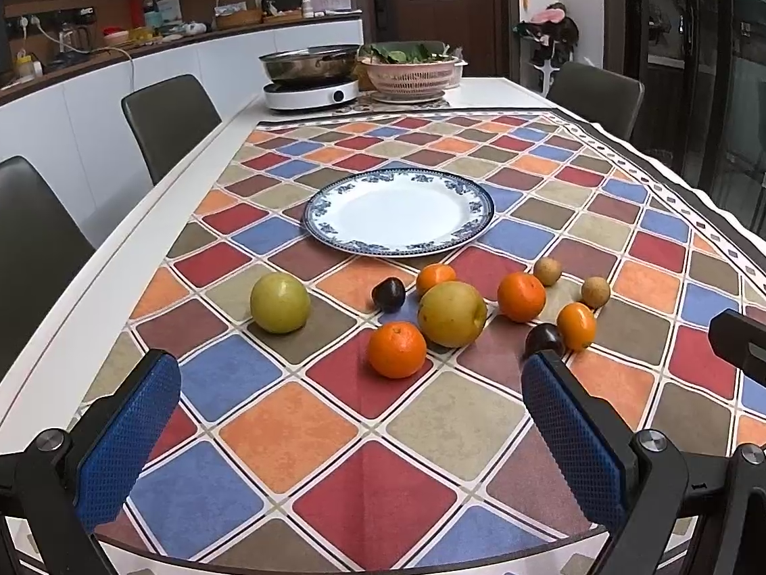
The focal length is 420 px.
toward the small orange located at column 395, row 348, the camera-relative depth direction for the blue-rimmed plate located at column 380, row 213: closer
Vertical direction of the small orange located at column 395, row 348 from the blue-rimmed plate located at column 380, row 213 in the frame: down
